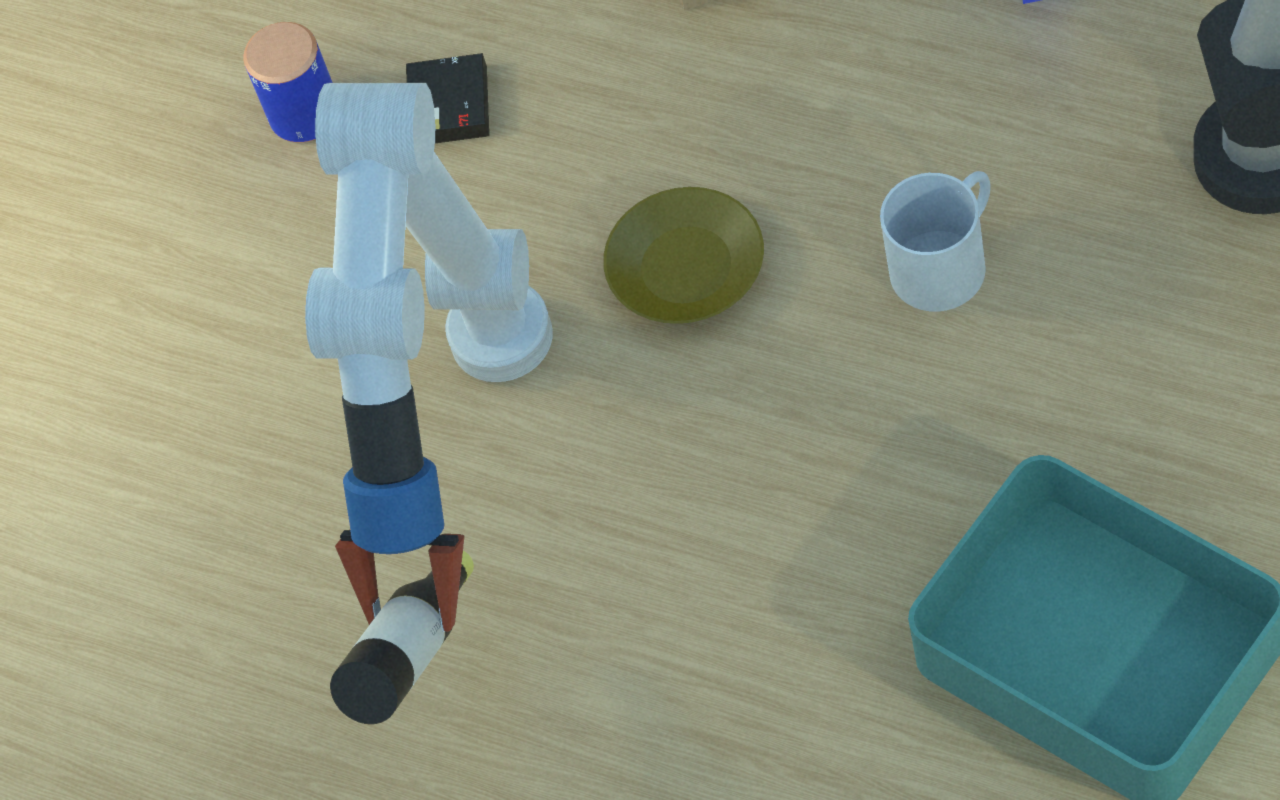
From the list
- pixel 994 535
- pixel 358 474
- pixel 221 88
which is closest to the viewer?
pixel 358 474

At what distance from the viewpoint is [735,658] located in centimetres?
305.4

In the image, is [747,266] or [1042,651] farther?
[747,266]

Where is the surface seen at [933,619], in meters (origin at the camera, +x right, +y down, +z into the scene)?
(0.259, 0.194, 3.018)

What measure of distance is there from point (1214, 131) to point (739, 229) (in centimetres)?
45.8

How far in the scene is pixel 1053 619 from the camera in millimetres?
3023

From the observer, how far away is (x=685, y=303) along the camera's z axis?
127.87 inches

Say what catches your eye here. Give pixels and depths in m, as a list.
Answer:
- mug (935, 239): 3.242 m
- can (287, 78): 3.326 m

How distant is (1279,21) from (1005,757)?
688mm

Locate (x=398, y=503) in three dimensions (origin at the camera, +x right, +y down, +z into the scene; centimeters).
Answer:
(-20.1, 8.6, 284.7)

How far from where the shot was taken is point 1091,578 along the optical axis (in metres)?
3.037

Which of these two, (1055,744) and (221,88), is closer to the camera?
(1055,744)

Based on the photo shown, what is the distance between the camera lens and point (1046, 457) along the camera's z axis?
3.021m

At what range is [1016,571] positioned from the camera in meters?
3.052

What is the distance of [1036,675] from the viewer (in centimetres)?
299.8

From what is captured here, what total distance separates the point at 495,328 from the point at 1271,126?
0.737m

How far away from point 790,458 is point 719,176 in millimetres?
327

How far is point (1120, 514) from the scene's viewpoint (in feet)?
9.888
